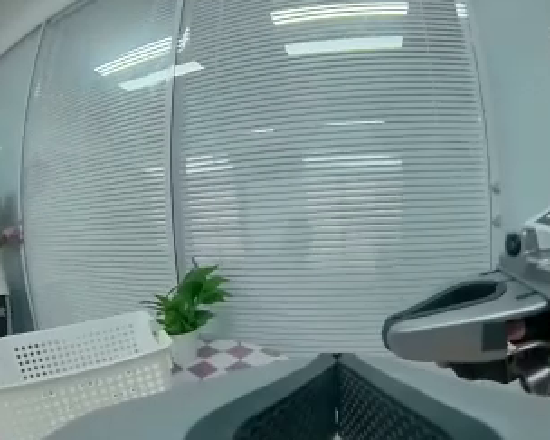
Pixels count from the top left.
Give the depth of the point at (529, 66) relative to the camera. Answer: approx. 64 cm
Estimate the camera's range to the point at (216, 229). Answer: approx. 99 cm
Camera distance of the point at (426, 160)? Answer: approx. 77 cm
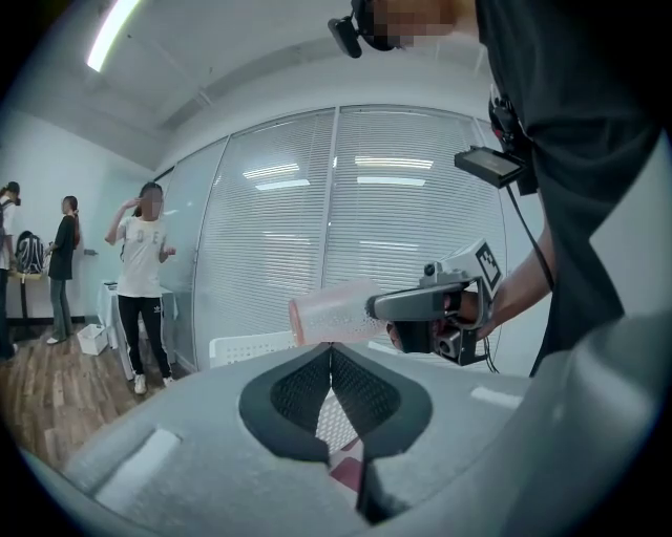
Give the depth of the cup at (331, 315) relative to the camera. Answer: approx. 14 cm
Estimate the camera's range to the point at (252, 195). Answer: approx. 105 cm
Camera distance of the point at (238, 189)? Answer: approx. 109 cm
